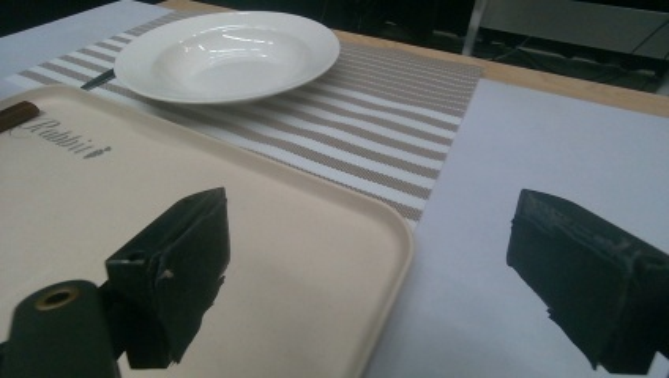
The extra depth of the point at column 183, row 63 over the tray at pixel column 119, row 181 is 11.5 centimetres.
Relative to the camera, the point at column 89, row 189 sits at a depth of 24.1 centimetres.
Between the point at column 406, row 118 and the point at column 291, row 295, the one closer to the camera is the point at column 291, row 295.
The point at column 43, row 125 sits 29.7 centimetres from the camera.
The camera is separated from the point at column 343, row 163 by 26.6 centimetres.
